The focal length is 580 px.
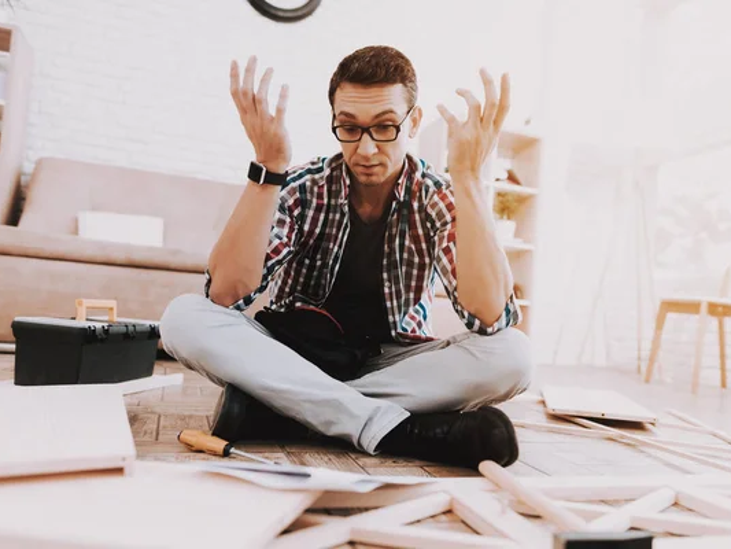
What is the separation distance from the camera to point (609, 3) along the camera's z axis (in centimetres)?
395

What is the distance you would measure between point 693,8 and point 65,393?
4385 millimetres

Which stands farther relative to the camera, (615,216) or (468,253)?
(615,216)

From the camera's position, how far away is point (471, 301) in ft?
3.77

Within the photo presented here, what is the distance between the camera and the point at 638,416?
1.55 m

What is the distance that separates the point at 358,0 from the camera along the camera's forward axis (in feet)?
11.8

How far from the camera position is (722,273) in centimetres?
337

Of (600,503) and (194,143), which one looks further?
(194,143)

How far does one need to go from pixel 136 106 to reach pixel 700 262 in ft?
11.5

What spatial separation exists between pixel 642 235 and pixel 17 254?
3579mm

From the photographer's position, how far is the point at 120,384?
1.54 m

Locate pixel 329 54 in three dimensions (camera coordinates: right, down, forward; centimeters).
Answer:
(-22, -134, 356)

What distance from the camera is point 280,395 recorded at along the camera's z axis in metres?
1.08

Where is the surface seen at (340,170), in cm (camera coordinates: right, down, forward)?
(-6, -24, 133)

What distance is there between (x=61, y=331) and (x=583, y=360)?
3421 millimetres

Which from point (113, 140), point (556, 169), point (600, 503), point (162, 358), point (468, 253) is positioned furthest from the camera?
point (556, 169)

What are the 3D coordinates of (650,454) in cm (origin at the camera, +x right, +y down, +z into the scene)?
(62, 39, 127)

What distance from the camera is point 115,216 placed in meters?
2.85

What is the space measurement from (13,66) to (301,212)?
229cm

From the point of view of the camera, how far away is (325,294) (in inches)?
52.6

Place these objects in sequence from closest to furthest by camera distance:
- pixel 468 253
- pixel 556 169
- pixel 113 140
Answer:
1. pixel 468 253
2. pixel 113 140
3. pixel 556 169

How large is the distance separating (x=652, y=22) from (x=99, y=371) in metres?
4.14

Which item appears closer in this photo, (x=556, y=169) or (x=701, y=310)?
(x=701, y=310)
